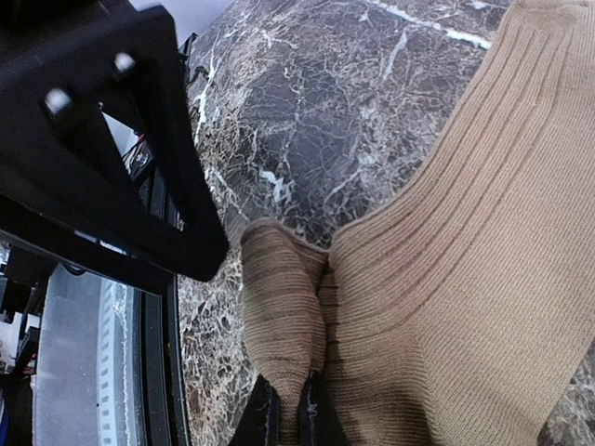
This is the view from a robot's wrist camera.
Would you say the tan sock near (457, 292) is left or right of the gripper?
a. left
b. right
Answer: b. right
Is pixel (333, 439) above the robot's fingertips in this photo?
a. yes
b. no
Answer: b. no
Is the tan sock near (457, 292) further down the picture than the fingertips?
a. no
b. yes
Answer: a. no
